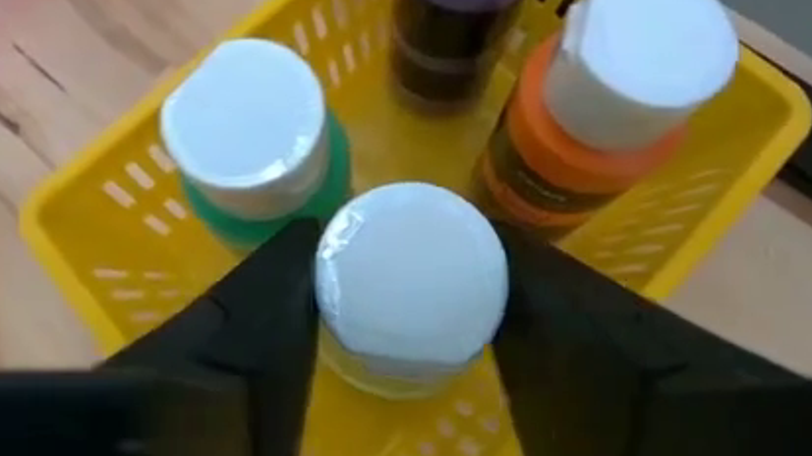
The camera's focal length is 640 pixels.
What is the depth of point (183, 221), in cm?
18.7
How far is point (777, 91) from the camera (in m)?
0.150
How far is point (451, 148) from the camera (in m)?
0.206
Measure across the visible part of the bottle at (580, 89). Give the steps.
Real size ≈ 3.3 cm
Opposite edges: (531, 53), (670, 157)
Size in the image = √((670 - 531)² + (157 - 53)²) = 174 px
